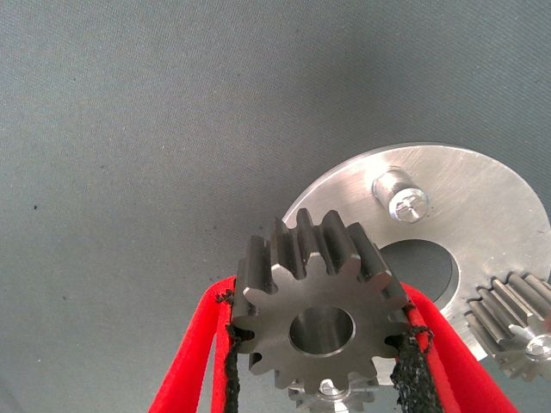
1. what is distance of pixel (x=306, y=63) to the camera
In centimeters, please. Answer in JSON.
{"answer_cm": 13.2}
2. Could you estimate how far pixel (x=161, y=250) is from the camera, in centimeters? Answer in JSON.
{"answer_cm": 16.4}
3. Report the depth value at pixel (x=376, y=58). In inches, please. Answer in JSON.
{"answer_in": 5.2}
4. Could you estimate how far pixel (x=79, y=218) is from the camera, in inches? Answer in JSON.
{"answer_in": 6.2}
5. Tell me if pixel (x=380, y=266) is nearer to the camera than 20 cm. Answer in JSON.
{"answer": true}
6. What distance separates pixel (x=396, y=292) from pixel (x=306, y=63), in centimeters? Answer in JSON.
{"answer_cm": 9.7}
